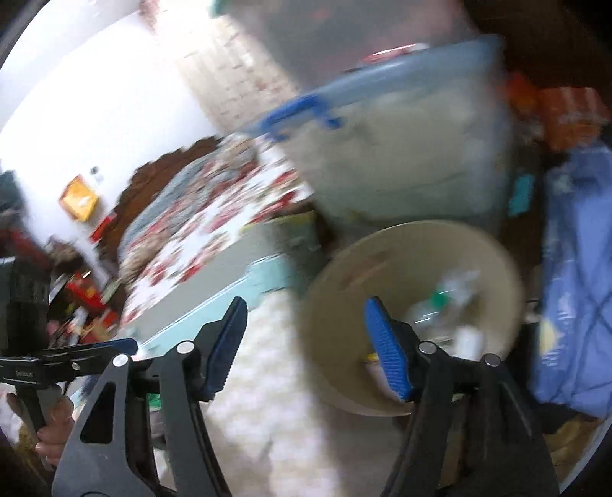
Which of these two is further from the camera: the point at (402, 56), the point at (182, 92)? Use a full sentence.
Of the point at (402, 56) and the point at (182, 92), the one farther from the camera is the point at (182, 92).
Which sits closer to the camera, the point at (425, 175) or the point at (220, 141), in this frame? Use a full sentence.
Measured from the camera, the closer of the point at (425, 175) and the point at (220, 141) is the point at (425, 175).
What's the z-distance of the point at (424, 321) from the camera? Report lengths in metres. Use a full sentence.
The point at (424, 321) sits 0.24 metres from the camera.
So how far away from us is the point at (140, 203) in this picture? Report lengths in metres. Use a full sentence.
The point at (140, 203) appears at a camera distance of 1.88 metres.
